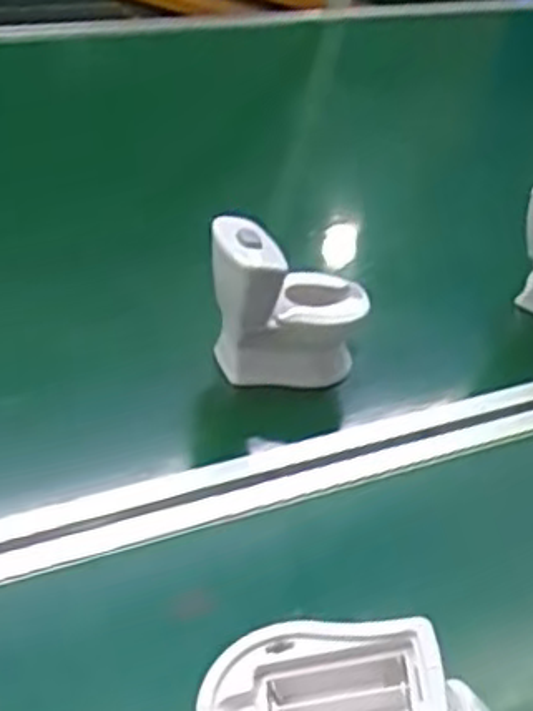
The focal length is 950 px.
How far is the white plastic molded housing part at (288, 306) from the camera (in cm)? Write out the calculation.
Opposite edges: (243, 217), (243, 387)
True size ~ 10.9 cm
Apparent size = 387 - 217 = 170 px
Distance = focal length * true size / apparent size = 950 * 10.9 / 170 = 60.9 cm
